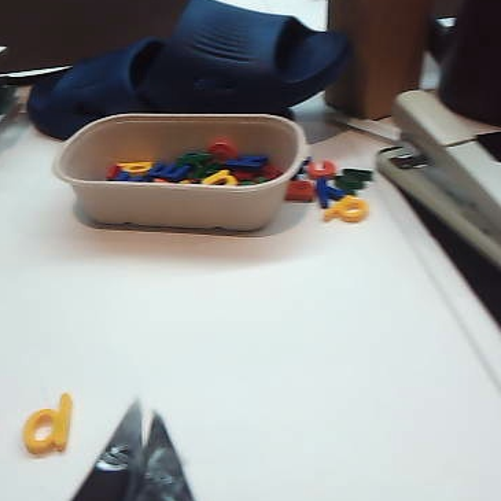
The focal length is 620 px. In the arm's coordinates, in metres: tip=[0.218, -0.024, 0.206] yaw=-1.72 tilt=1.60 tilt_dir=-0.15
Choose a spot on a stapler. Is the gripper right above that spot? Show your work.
Stapler: at (463, 177)
Where the gripper would land: below the image
Gap right in the image ~ 0.162 m
Gap up in the image ~ 0.308 m
Image right, in the arm's axes = (cos(yaw), sin(yaw)) = (cos(-1.72), sin(-1.72)) = (-0.149, -0.989)
Image up, in the arm's axes = (-sin(yaw), cos(yaw)) = (0.989, -0.149)
Move = gap right * image right + gap up * image up = 0.162 * (-0.149, -0.989) + 0.308 * (0.989, -0.149) = (0.280, -0.206) m
New position = tip + move = (0.218, -0.024) + (0.280, -0.206) = (0.498, -0.230) m
Length of the move = sqrt(0.280**2 + (-0.206)**2) = 0.348 m
Lined up (within 0.02 m)? 0.348 >= 0.02, so no
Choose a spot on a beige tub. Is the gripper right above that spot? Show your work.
Beige tub: at (181, 172)
Where the gripper would land: below the image
Gap right in the image ~ -0.035 m
Gap up in the image ~ 0.382 m
Image right, in the arm's axes = (cos(yaw), sin(yaw)) = (cos(-1.72), sin(-1.72)) = (-0.149, -0.989)
Image up, in the arm's axes = (-sin(yaw), cos(yaw)) = (0.989, -0.149)
Move = gap right * image right + gap up * image up = -0.035 * (-0.149, -0.989) + 0.382 * (0.989, -0.149) = (0.383, -0.022) m
New position = tip + move = (0.218, -0.024) + (0.383, -0.022) = (0.601, -0.046) m
Length of the move = sqrt(0.383**2 + (-0.022)**2) = 0.384 m
Lined up (within 0.02 m)? 0.384 >= 0.02, so no
